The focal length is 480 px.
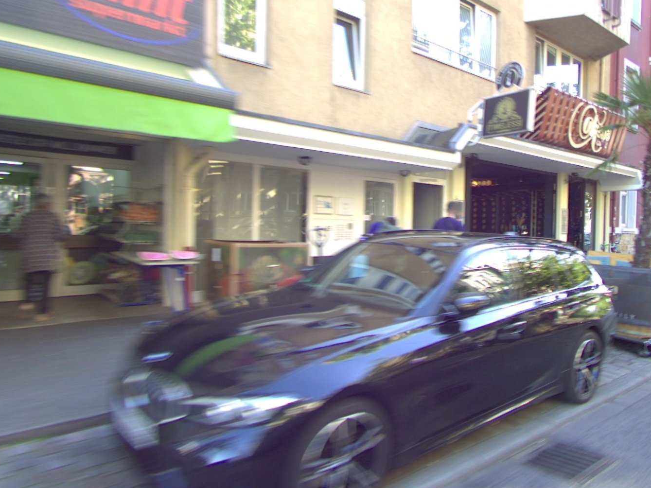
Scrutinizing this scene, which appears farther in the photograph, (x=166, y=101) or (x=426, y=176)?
(x=426, y=176)

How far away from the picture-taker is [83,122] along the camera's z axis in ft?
13.3

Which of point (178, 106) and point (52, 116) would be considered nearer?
point (52, 116)

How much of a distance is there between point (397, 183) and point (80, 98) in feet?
21.9

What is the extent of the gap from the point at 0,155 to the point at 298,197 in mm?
5014

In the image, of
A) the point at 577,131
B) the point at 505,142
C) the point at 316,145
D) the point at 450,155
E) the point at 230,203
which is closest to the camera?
the point at 316,145

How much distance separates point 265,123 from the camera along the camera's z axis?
6366mm

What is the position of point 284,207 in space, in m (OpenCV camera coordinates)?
(-0.83, -0.73, 9.88)

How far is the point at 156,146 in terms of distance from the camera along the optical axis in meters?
7.74

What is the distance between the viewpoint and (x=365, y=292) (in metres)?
4.59

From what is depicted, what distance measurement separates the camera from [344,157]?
7.88 metres

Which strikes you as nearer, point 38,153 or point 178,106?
point 178,106

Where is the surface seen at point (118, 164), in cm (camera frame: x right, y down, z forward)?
(-344, -128, 823)

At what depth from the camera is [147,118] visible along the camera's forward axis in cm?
436

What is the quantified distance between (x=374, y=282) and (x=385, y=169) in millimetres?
5172

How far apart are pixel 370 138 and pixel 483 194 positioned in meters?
12.5

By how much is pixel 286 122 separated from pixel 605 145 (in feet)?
31.8

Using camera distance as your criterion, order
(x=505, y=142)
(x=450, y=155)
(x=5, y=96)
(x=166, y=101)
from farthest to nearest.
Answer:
(x=505, y=142), (x=450, y=155), (x=166, y=101), (x=5, y=96)

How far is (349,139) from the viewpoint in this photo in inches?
284

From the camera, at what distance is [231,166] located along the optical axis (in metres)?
9.16

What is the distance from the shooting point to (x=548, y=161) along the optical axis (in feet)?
39.4

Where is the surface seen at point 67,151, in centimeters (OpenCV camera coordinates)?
(-402, -140, 776)

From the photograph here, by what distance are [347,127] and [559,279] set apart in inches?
157
